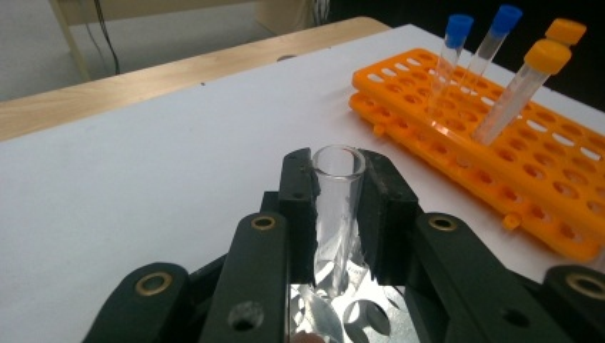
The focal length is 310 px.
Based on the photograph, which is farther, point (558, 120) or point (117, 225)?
point (558, 120)

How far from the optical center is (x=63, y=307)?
0.181 meters

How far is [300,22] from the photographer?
1774 mm

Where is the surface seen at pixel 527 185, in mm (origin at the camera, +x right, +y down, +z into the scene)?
(164, 10, 224)

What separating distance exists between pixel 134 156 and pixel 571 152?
0.369 meters

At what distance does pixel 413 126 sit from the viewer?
28.0cm

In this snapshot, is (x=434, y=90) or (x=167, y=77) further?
(x=167, y=77)

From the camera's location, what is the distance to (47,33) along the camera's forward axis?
184.7 centimetres

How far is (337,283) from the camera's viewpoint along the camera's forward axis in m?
0.100

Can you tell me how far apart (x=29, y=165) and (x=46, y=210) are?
0.190ft

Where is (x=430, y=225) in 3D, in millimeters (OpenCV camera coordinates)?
(30, 13, 73)

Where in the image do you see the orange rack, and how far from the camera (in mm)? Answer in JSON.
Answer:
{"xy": [514, 177], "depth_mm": 229}

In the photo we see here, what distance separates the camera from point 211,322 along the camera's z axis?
0.047 metres

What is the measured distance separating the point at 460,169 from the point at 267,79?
238 millimetres

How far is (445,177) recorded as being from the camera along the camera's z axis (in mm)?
286

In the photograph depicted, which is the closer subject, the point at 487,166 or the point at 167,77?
the point at 487,166

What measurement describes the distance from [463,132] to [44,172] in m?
0.344

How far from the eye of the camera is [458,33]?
0.732 feet
